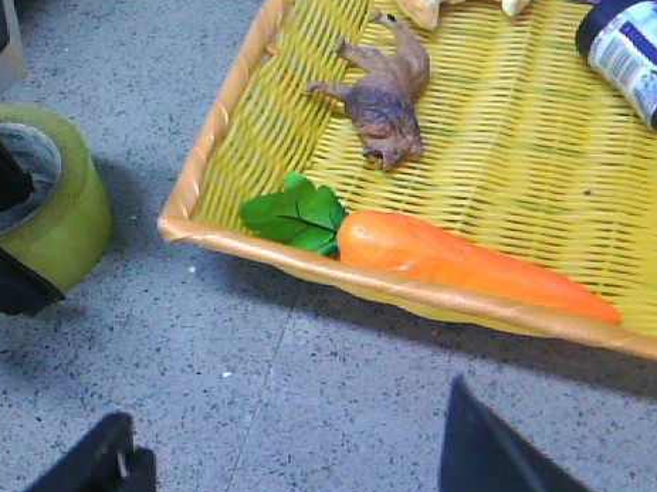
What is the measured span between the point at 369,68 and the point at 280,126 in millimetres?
63

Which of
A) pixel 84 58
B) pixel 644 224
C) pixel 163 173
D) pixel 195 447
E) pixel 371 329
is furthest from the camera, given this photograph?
pixel 84 58

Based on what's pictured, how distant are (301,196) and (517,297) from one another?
0.367ft

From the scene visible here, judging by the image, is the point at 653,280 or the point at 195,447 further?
the point at 653,280

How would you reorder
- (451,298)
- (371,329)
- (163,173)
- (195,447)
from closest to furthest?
(451,298), (195,447), (371,329), (163,173)

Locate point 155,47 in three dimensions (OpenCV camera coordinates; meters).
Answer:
(-0.122, -0.139, 0.489)

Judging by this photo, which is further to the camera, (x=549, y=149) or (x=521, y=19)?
(x=521, y=19)

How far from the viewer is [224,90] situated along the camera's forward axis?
1.228 feet

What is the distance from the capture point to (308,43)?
43.3 centimetres

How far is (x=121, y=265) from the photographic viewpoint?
1.268ft

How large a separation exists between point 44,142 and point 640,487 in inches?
13.52

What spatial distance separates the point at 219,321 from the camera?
367 millimetres

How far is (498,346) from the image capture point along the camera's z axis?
361mm

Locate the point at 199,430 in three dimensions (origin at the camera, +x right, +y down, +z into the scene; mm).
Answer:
(-63, 90, 334)

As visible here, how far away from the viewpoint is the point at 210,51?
0.49m

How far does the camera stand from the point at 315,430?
1.098ft

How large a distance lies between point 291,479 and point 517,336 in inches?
5.35

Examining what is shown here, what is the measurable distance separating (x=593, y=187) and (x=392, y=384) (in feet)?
0.55

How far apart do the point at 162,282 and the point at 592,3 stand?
13.51 inches

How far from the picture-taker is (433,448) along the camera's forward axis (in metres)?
0.33

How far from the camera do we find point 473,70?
46.2 centimetres

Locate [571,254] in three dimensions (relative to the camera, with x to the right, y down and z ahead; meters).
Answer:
(0.128, 0.005, 0.382)

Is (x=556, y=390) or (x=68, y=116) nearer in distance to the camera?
(x=556, y=390)
